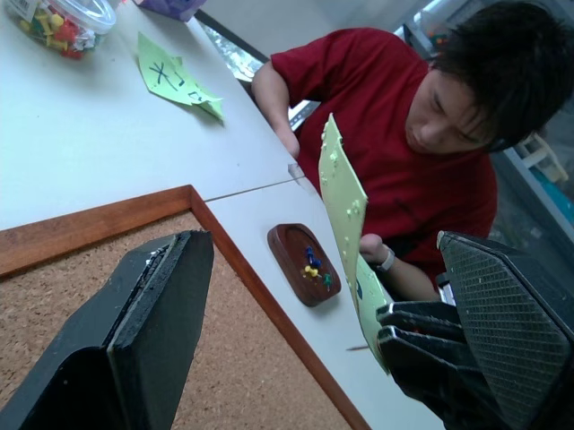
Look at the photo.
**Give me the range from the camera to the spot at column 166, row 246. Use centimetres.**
8.0 cm

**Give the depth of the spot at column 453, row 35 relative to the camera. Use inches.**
20.1 in

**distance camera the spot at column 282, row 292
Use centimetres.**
32.4 cm

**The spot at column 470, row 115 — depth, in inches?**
21.1 in

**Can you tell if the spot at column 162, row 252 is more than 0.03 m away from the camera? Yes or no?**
yes

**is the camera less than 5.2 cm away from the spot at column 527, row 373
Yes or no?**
no

